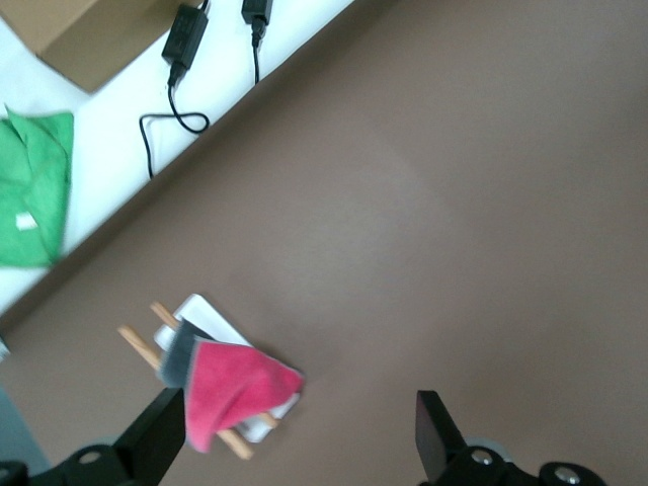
How far must you still advance to be level with the towel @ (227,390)? I need it in centimeters. Leave out the unit.
34.0
In this picture, the towel is left of the gripper or right?
left
